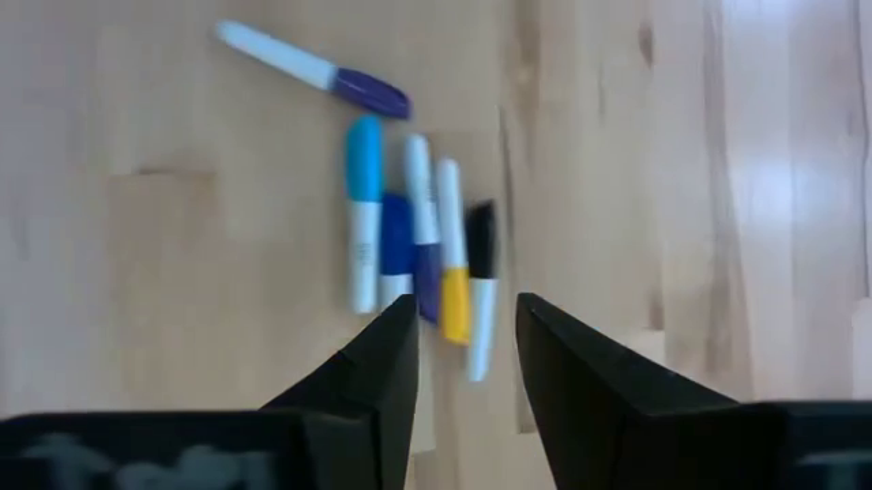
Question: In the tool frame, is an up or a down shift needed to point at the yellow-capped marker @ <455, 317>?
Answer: Down

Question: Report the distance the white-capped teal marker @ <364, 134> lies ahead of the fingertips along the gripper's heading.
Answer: 104 mm

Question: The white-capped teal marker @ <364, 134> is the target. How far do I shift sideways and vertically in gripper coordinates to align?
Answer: 41 mm left, 33 mm up

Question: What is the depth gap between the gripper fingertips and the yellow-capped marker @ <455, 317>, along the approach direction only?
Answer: 86 mm

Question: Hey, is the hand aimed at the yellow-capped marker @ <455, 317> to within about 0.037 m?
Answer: No

